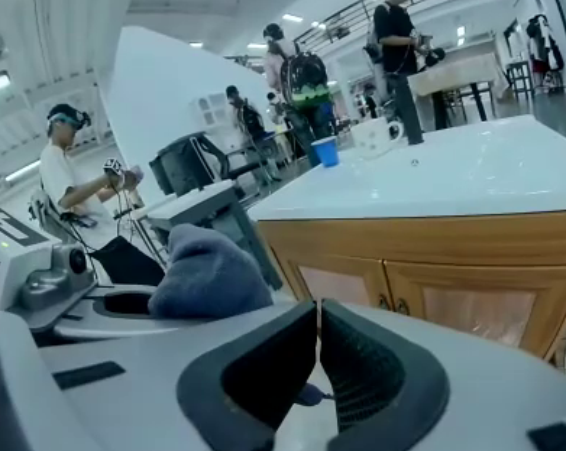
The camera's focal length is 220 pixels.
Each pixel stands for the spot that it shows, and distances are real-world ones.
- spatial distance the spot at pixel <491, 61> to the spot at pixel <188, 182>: 3.1 meters
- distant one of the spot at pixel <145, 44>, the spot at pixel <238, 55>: the spot at pixel <238, 55>
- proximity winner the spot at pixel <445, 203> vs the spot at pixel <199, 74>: the spot at pixel <445, 203>
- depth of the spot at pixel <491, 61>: 0.8 meters
